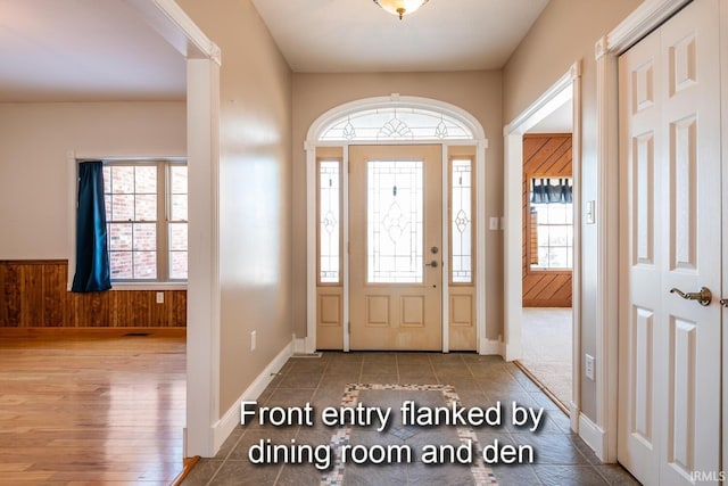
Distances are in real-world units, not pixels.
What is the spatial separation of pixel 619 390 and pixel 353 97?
11.3 feet

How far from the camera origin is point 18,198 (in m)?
5.37

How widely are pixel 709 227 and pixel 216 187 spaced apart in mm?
2292

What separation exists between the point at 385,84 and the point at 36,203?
15.4ft

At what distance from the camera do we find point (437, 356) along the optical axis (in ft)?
13.8

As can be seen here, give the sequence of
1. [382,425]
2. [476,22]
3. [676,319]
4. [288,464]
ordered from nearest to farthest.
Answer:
[676,319] → [288,464] → [382,425] → [476,22]

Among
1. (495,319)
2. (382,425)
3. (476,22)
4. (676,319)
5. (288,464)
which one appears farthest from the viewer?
(495,319)

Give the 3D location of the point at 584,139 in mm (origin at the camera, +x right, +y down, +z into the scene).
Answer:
(1338, -629, 2533)

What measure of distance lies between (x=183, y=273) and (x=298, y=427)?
11.9 ft

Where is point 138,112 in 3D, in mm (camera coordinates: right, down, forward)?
(-2898, -1679, 5348)

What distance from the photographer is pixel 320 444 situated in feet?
7.90

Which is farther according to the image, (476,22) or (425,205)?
(425,205)

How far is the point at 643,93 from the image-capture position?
2027mm

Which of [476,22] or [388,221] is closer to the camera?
[476,22]

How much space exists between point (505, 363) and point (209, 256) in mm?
2981

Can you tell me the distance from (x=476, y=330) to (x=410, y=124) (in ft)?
7.48

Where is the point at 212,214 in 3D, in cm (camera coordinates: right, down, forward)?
(-84, -16, 230)

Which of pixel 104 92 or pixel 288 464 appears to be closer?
pixel 288 464

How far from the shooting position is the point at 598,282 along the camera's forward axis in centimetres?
230

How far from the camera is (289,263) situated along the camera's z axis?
4.23m

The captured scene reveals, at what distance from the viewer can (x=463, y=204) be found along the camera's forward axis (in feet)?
14.4

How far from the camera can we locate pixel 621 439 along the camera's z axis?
2199 millimetres

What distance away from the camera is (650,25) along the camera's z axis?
192cm
